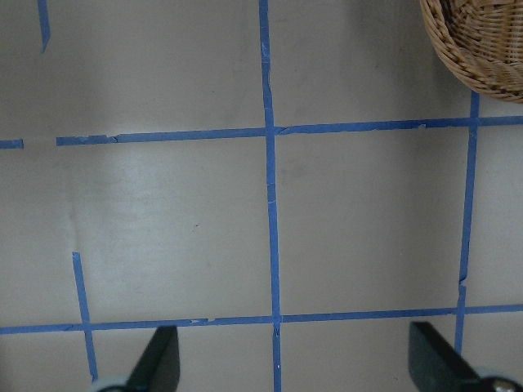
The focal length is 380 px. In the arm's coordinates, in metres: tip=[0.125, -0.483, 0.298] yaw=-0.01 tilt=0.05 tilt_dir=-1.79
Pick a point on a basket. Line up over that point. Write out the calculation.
Basket: pixel (476, 34)
Where the gripper would land: (276, 209)
Gap right in the picture ≈ 0.219 m
Gap up in the picture ≈ 0.193 m
Picture right, in the arm's axes = (cos(yaw), sin(yaw)) = (cos(-0.01), sin(-0.01)) = (1.000, -0.010)
Picture up, in the arm's axes = (-sin(yaw), cos(yaw)) = (0.010, 1.000)
Move = gap right × picture right + gap up × picture up = 0.219 × (1.000, -0.010) + 0.193 × (0.010, 1.000) = (0.221, 0.191) m
Target = tip + move = (0.125, -0.483) + (0.221, 0.191) = (0.346, -0.292) m
Distance to move = √(0.221² + 0.191²) = 0.292 m
Lined up before the move (within 0.02 m)? 0.292 ≥ 0.02, so no
